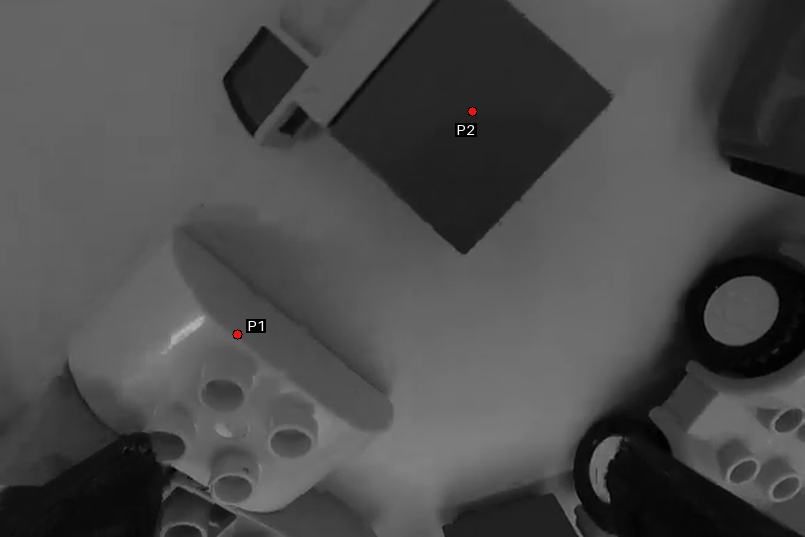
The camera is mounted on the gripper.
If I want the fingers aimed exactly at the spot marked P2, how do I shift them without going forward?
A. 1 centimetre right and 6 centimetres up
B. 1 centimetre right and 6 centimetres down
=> A
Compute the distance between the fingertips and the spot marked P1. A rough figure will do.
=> 4 centimetres
